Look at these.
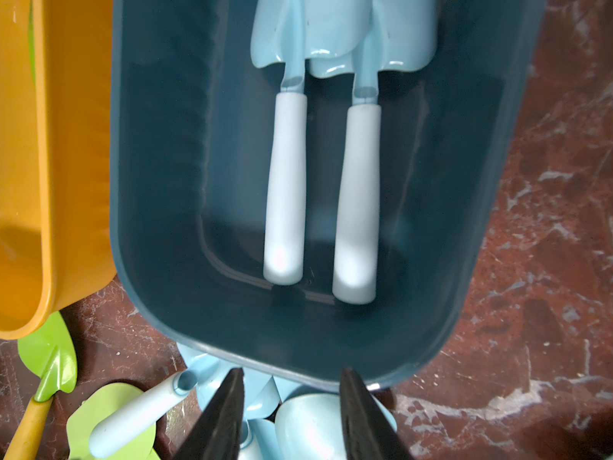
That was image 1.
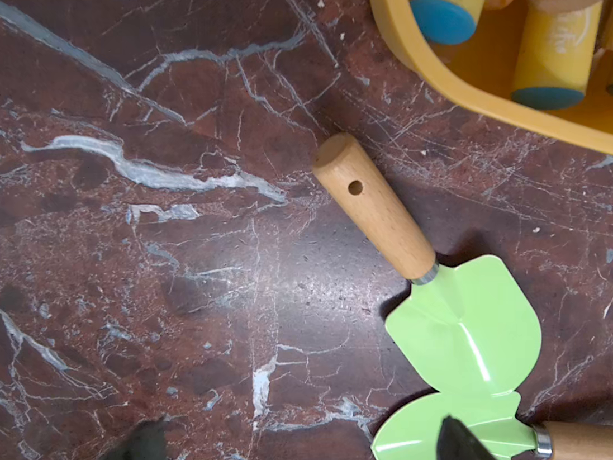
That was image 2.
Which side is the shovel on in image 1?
left
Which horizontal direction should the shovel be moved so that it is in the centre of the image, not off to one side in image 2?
left
